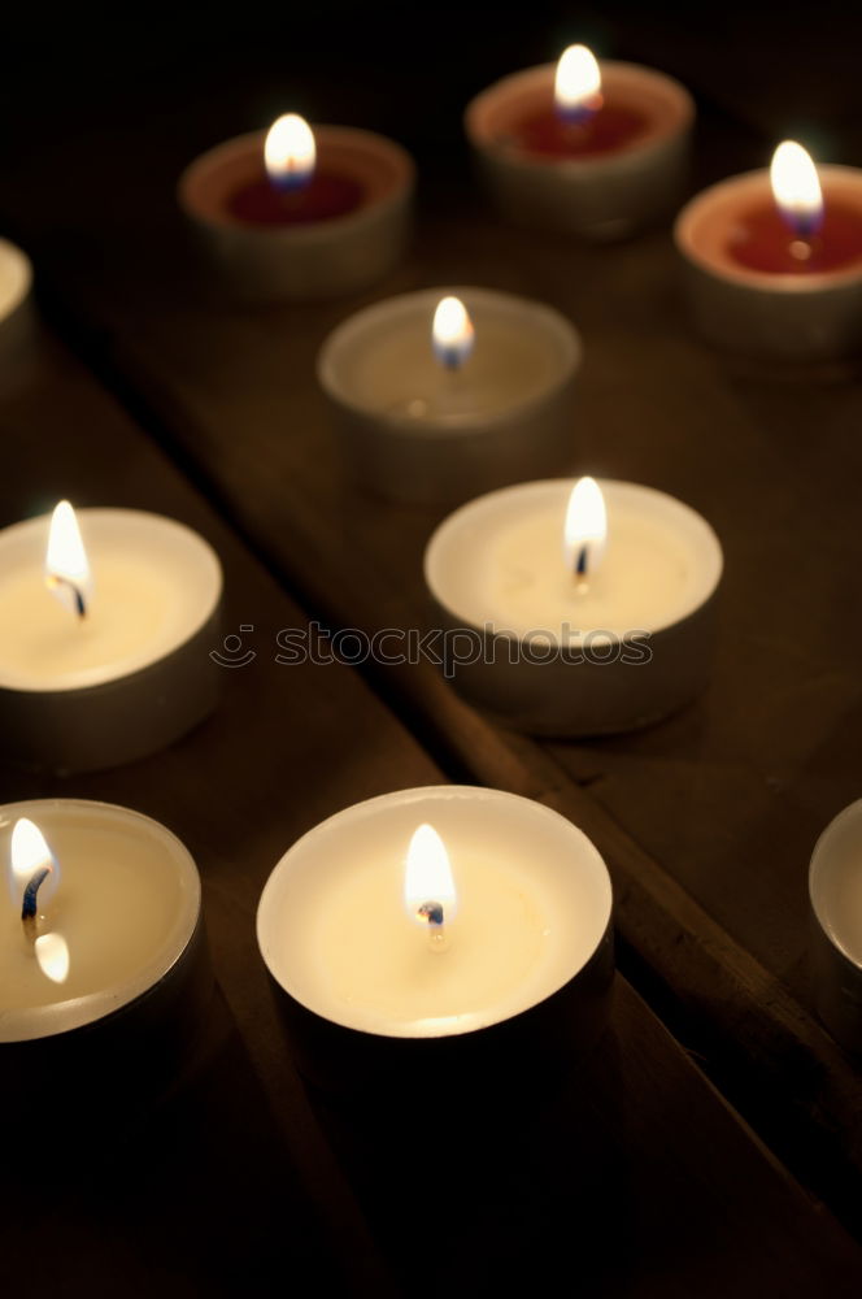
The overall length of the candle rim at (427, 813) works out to 4 cm.
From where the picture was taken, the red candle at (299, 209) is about 39 cm away.
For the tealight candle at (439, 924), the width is 4 cm.
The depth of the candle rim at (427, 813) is 27 cm.
